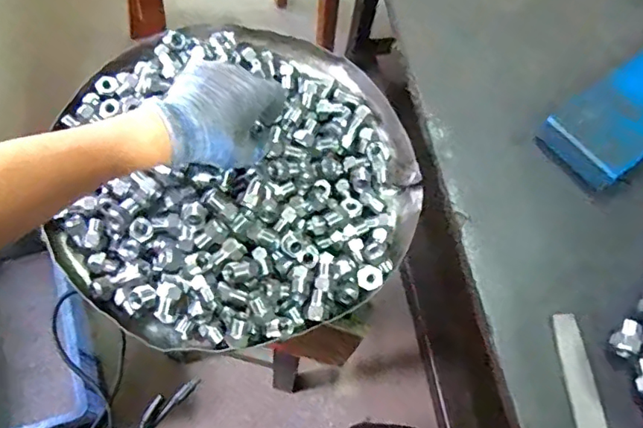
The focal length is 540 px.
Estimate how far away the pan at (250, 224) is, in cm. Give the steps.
Edge pixels: (46, 224), (417, 222)
True size: about 38.1 cm
Size in the image = sqrt((417 - 46)^2 + (224 - 222)^2) = 371 px
Distance = focal length * true size / size in the image = 540 * 38.1 / 371 = 55.5 cm
